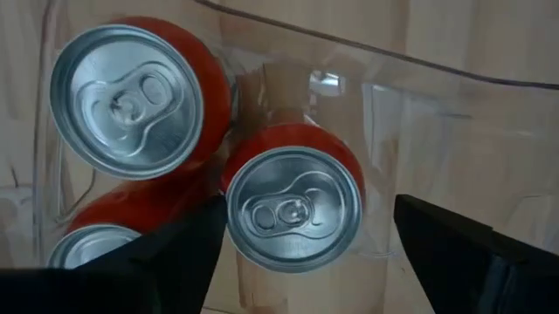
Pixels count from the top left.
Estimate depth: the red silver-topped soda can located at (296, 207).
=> The red silver-topped soda can located at (296, 207) sits about 112 millimeters away.
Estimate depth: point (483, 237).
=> Point (483, 237) sits about 70 millimeters away.
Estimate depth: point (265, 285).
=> Point (265, 285) sits about 268 millimeters away.
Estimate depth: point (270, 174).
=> Point (270, 174) sits about 109 millimeters away.
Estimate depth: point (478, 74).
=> Point (478, 74) sits about 221 millimeters away.
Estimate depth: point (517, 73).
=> Point (517, 73) sits about 222 millimeters away.
